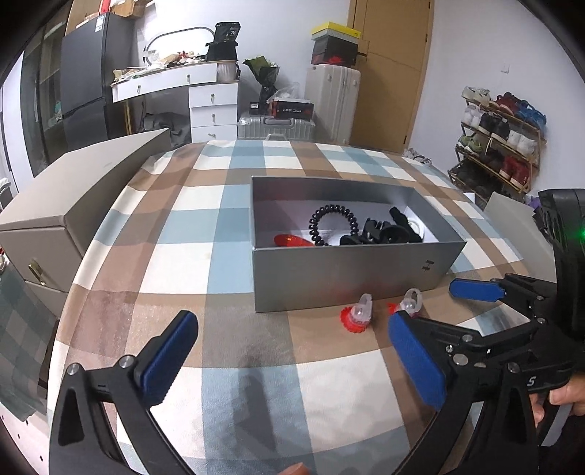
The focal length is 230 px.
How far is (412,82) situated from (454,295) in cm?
243.6

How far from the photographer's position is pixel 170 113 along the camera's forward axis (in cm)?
142.6

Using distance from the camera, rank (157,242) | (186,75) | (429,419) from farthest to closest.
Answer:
(186,75), (157,242), (429,419)

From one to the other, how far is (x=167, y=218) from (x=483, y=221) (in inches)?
22.06

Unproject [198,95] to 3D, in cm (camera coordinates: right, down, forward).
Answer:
(-63.0, -103.0, 114.1)

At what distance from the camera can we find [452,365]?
0.057 metres

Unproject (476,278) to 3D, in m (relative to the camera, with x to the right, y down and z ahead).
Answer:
(0.239, 0.037, 0.218)

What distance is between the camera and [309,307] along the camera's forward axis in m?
0.172

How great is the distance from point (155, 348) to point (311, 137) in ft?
4.685

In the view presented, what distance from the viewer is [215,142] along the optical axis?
0.453 meters

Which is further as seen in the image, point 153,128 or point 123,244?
point 153,128

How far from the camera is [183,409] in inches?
4.04

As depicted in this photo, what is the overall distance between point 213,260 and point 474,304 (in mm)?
281

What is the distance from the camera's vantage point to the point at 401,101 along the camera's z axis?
1.705 meters

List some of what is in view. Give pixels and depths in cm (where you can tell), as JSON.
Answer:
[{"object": "closed beige box", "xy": [73, 205]}, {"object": "grey open box", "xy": [347, 270], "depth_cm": 14.8}, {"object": "black spiral hair tie", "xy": [331, 225]}, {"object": "checked tablecloth", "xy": [227, 256], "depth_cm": 20.6}]

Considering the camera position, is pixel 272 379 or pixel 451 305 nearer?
pixel 272 379

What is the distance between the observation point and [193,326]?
0.332 ft

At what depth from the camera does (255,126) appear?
118.5 centimetres
